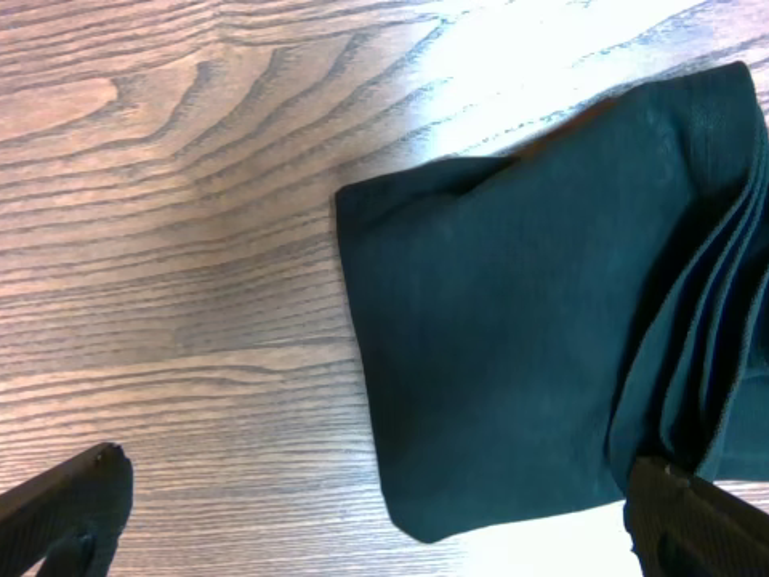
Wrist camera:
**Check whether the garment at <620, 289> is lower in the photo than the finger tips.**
No.

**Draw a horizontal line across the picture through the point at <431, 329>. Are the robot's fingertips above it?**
No.

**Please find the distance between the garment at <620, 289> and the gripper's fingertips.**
14.8 cm.

